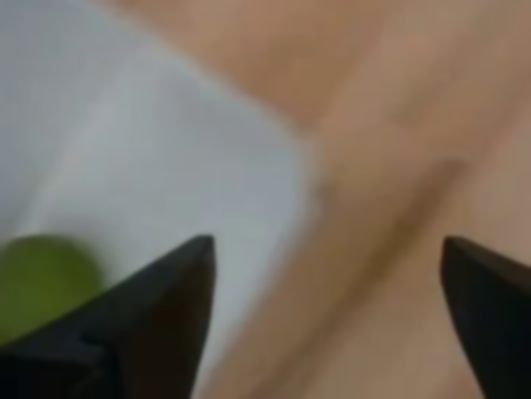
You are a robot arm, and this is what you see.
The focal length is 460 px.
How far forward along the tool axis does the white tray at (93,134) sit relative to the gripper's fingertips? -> 5.2 in.
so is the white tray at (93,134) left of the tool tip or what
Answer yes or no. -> Yes.
